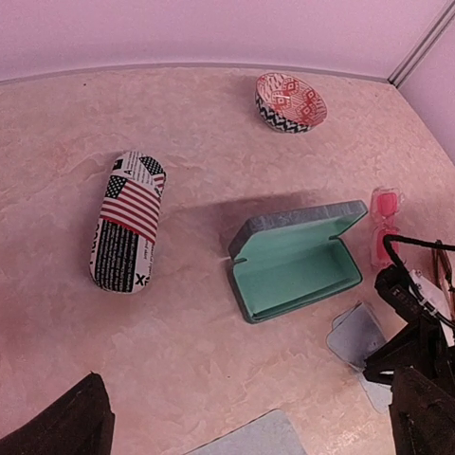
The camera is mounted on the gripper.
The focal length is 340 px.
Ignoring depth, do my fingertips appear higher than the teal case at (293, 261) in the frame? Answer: no
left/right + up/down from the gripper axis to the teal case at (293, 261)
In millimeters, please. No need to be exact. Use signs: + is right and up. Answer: 55, -119
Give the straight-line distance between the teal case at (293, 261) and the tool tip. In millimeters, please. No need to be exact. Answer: 301
